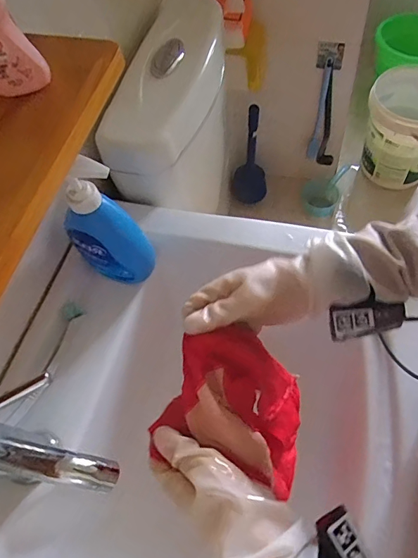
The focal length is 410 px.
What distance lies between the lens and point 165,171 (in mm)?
637

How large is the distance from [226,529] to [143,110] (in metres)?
0.520

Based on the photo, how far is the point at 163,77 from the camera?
64.9cm

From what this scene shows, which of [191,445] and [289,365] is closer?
[191,445]

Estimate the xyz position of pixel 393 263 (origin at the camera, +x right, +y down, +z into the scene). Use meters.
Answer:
(0.164, -0.014, 0.337)

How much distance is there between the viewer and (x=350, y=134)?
1624mm

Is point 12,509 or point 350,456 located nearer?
point 12,509

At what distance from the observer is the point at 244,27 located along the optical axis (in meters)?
1.008

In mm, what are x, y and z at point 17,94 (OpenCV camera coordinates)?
(-165, -166, 390)

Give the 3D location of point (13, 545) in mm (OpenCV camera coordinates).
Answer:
(-219, 308, 531)

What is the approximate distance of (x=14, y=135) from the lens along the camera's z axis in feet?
1.209

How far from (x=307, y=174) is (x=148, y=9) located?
1011 millimetres

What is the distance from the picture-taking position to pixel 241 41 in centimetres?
102.2

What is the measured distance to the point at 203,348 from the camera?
1.245ft

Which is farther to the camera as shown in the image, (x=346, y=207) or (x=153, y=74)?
(x=346, y=207)

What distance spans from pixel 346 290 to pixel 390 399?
22.7 centimetres

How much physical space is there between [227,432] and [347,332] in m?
0.140

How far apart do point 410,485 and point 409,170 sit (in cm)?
140.1

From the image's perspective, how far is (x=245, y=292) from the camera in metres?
0.376

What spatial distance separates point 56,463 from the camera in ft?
1.297

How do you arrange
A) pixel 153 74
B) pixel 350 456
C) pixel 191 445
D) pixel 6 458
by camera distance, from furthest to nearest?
1. pixel 350 456
2. pixel 153 74
3. pixel 6 458
4. pixel 191 445

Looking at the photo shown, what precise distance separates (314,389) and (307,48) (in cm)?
99.7

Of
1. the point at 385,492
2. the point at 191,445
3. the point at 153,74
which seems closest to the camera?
the point at 191,445
